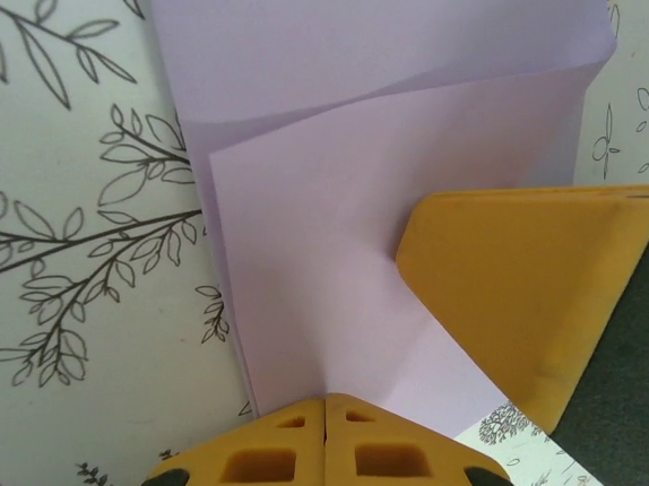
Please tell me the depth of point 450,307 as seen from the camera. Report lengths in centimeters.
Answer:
Estimated at 7.5 centimeters.
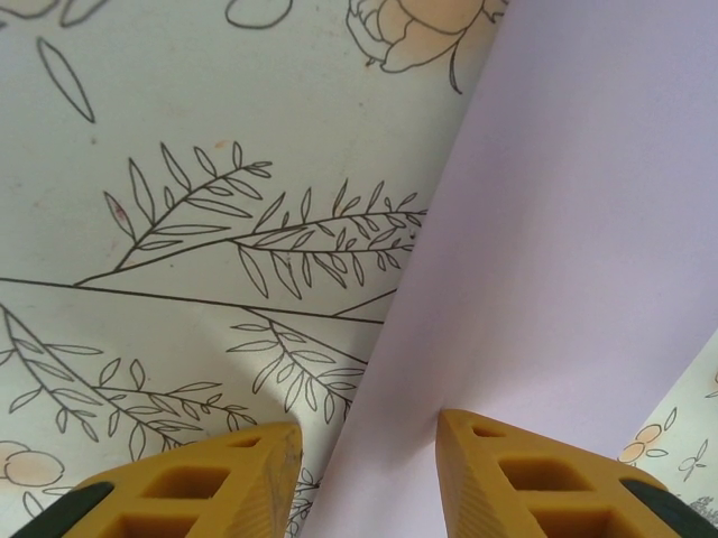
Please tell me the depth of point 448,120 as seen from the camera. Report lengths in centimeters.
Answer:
Estimated at 6.6 centimeters.
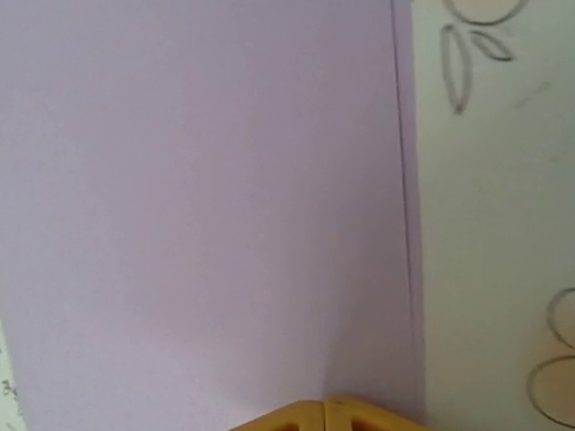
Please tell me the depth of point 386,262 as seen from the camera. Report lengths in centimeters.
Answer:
Estimated at 8.0 centimeters.
